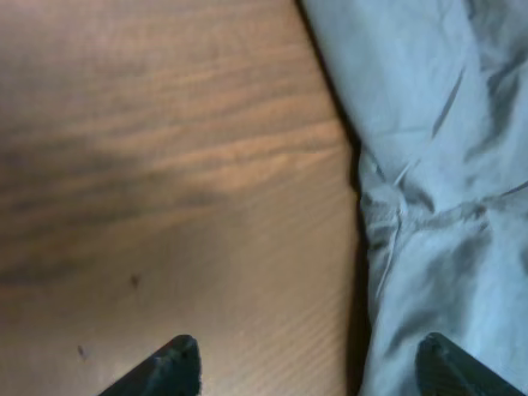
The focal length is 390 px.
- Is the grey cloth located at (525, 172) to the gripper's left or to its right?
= right
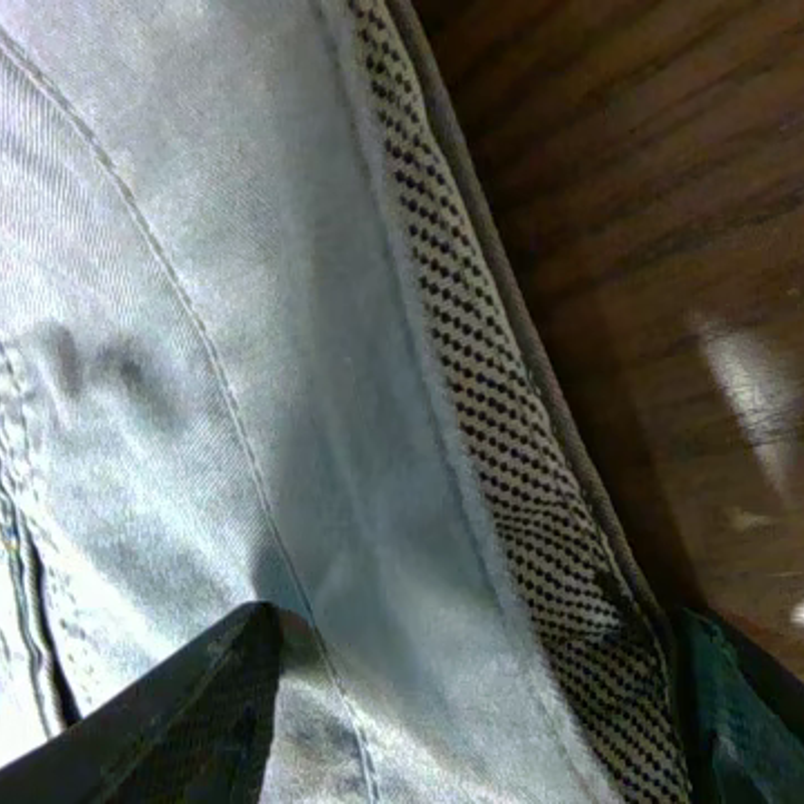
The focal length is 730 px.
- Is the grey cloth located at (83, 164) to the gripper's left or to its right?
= left
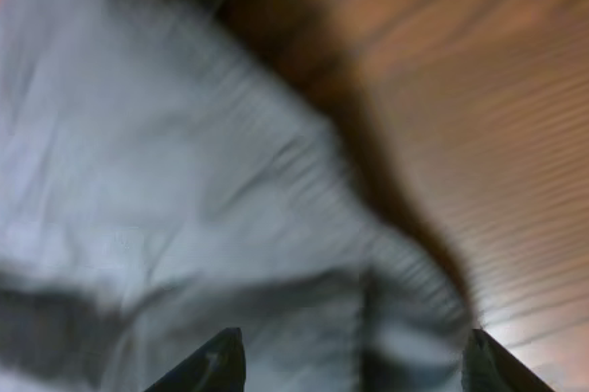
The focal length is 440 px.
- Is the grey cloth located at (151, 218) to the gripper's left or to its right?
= left
